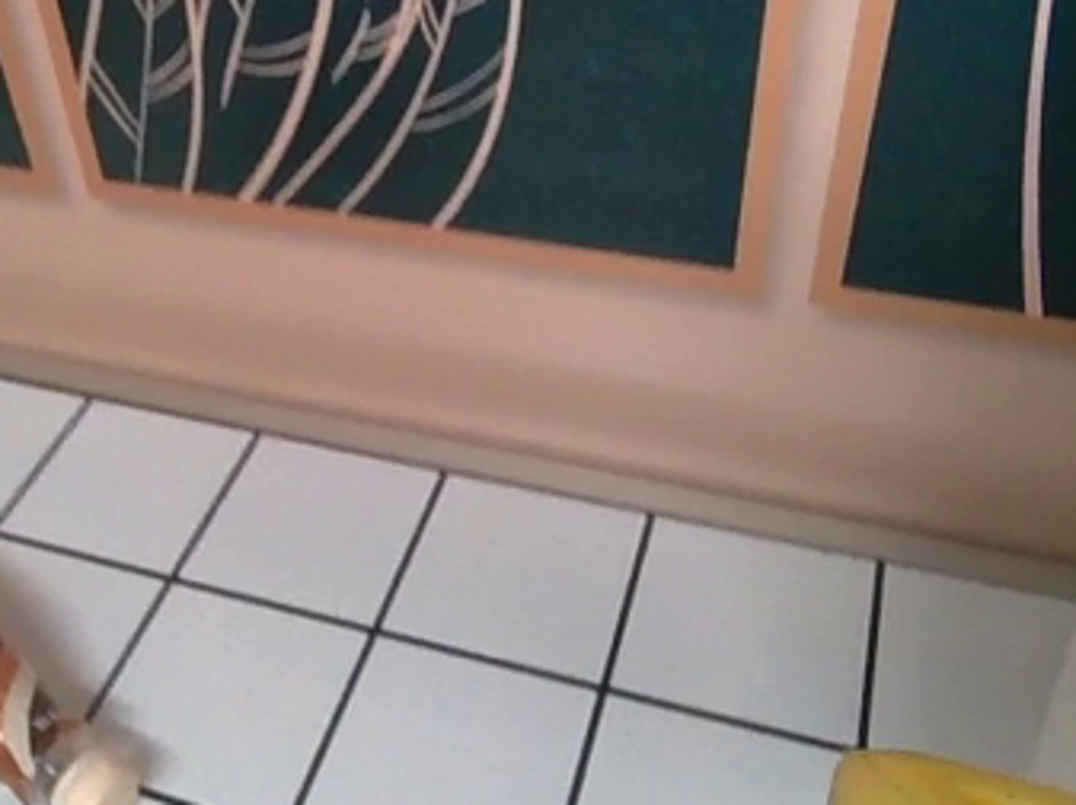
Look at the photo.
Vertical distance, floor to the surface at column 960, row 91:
204 mm
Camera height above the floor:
446 mm
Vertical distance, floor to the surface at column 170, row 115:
155 mm
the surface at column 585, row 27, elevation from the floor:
216 mm
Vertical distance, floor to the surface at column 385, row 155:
147 mm
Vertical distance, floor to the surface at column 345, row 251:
91 mm
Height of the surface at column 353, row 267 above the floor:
82 mm
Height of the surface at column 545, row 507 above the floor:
0 mm
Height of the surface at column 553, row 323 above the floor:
68 mm
